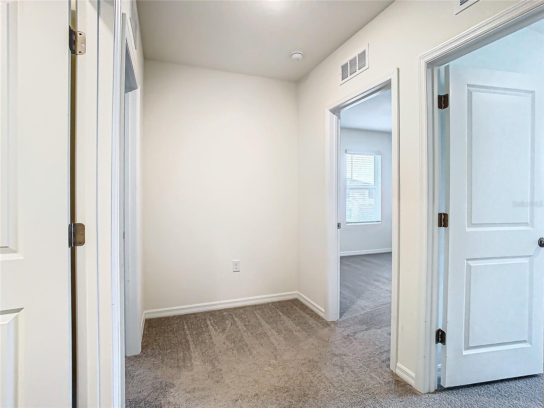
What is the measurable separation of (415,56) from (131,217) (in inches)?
90.0

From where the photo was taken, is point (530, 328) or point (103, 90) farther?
point (530, 328)

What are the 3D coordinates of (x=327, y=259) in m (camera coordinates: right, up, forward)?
(0.54, -0.54, 2.91)

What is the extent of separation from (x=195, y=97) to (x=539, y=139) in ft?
9.40

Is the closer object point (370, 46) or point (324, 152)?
point (370, 46)

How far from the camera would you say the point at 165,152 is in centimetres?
299

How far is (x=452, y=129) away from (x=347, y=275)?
10.8ft

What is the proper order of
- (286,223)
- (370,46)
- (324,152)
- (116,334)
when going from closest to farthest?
(116,334) → (370,46) → (324,152) → (286,223)

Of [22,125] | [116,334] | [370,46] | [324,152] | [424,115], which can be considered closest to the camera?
[22,125]

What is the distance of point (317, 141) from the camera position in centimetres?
307

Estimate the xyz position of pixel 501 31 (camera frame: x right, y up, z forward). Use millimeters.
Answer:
(1089, 815, 1413)

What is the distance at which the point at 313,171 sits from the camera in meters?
3.17

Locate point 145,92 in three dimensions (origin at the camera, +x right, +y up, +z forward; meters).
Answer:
(-1.24, 1.10, 2.93)

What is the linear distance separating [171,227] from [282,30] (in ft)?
6.80

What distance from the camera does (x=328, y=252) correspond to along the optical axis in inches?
114

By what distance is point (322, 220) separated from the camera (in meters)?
3.00

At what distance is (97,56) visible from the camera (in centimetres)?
118

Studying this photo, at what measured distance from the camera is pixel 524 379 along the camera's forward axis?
1.94 metres

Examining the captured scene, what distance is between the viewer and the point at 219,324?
283 cm

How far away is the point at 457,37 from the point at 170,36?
2106 millimetres

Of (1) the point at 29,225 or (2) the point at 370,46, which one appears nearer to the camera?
(1) the point at 29,225

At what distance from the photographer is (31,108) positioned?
3.50 ft

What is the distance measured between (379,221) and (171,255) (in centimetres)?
483
